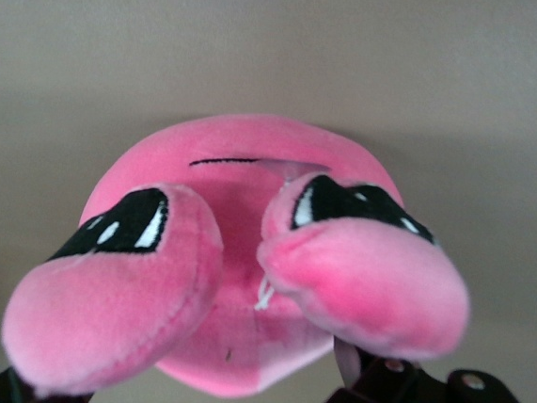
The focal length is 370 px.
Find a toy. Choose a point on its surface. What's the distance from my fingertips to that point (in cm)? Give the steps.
Where the fingertips would meet: at (231, 311), depth ≈ 16.4 cm
Toy: at (270, 278), depth ≈ 12.6 cm
Forward = object depth − fingertip depth = 12.6 − 16.4 = -3.8 cm
Right of the fingertips ≈ 1.6 cm
Down from the fingertips ≈ -2.5 cm
Distance = √(forward² + right² + down²) = √((-3.8)² + 1.6² + (-2.5)²) = 4.8 cm
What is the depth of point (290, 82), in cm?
25.3
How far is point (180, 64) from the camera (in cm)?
25.4
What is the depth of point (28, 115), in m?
0.270
